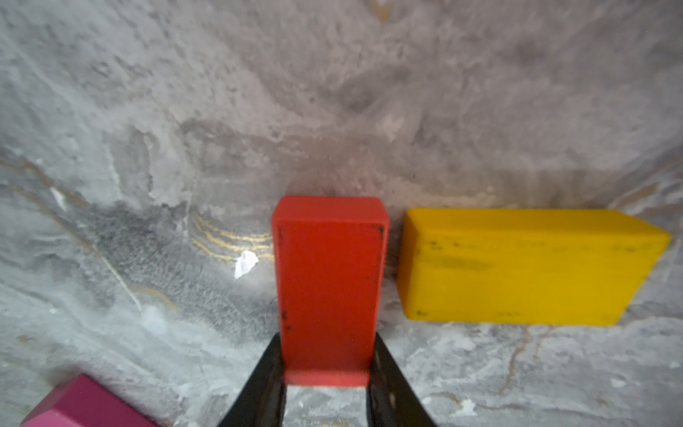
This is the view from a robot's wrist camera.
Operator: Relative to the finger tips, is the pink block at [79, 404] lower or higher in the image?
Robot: lower
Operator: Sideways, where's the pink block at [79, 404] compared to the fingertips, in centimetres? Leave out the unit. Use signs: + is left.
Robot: 11.2
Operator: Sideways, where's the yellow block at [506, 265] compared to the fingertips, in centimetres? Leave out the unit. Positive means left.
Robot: -4.4
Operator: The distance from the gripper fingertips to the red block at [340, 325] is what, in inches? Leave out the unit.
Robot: 1.3
